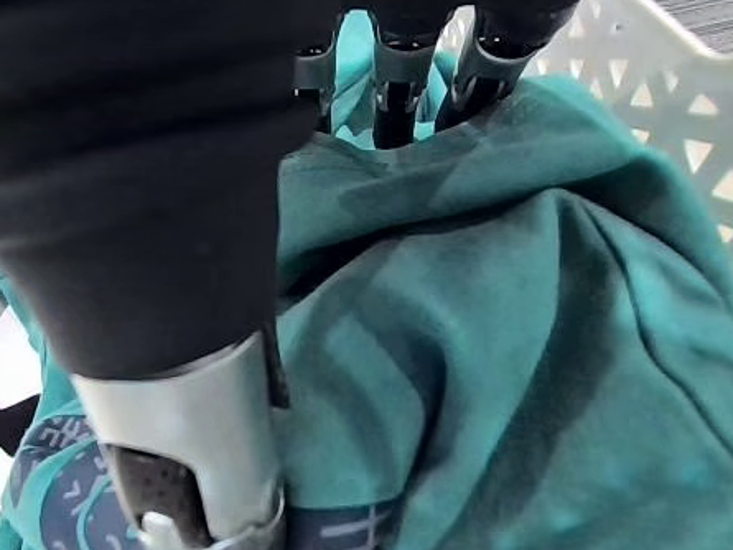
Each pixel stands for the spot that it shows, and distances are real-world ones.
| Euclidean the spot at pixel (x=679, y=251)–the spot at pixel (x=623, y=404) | 4.1 cm |
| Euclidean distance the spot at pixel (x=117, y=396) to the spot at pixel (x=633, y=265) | 9.6 cm |
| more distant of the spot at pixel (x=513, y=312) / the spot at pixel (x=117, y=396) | the spot at pixel (x=513, y=312) |
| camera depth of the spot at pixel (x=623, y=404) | 9.4 cm |
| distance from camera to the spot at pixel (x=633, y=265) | 10.5 cm |
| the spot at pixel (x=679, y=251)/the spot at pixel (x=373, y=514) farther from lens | the spot at pixel (x=679, y=251) |
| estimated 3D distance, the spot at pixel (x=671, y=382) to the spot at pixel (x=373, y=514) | 5.8 cm |
